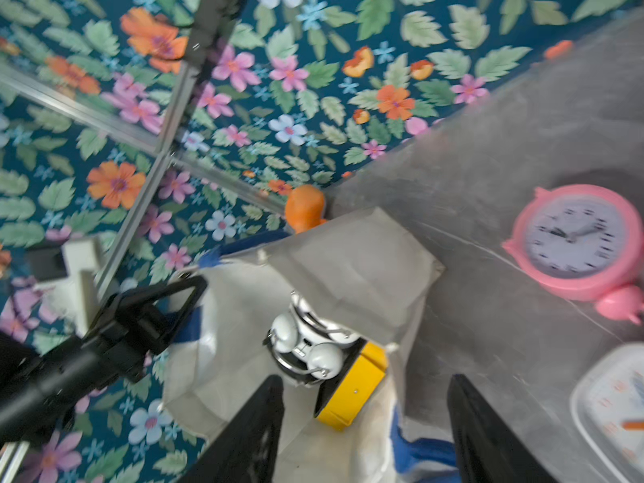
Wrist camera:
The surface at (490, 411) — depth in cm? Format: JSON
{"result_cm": 6.9}
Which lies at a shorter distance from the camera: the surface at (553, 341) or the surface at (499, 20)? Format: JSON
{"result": "surface at (553, 341)"}
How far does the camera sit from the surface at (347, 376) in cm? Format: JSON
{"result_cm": 34.7}
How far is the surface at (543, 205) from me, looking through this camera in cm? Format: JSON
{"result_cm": 26.2}
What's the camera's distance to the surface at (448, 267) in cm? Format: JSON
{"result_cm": 37.9}
